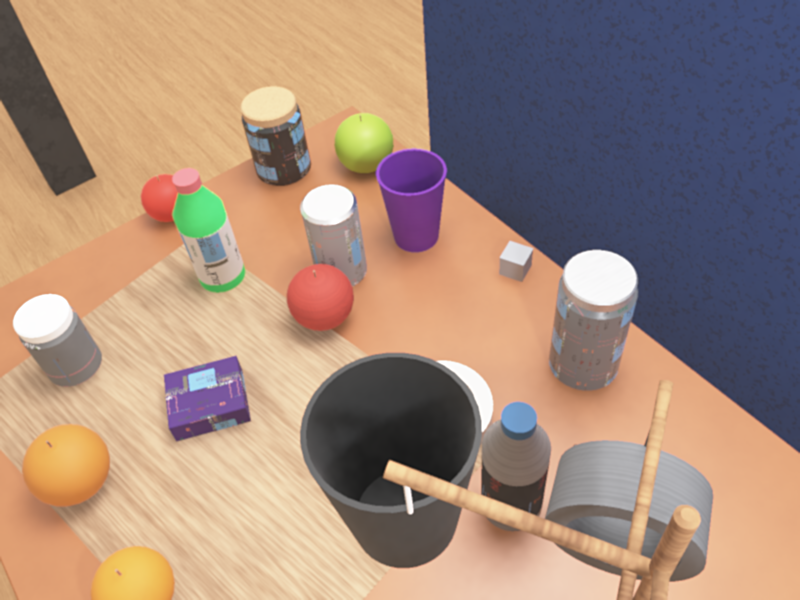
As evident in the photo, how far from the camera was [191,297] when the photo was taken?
0.97 metres

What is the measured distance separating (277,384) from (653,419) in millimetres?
518

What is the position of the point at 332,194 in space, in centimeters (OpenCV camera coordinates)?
(-7.9, -12.3, 89.6)

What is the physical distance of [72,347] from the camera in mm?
853

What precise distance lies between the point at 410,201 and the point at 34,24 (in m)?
2.93

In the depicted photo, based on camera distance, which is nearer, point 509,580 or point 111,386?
point 509,580

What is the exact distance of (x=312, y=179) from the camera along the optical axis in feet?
3.61

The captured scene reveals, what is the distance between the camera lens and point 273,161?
1.05m

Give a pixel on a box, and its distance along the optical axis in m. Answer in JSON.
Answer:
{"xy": [206, 398], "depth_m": 0.837}

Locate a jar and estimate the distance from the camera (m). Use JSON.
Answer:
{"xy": [276, 136], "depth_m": 1.022}

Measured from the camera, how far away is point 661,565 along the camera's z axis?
0.29 metres

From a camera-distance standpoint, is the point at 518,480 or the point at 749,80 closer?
the point at 518,480

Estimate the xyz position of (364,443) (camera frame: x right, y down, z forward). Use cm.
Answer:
(-2.0, 8.1, 43.3)

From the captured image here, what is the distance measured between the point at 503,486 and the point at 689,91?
1.609 feet

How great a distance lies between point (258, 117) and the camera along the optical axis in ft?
3.30

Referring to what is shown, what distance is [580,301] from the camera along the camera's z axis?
73.7 cm

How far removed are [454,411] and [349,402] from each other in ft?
0.18

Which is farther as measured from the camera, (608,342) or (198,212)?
(198,212)

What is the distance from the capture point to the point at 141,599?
2.213 ft
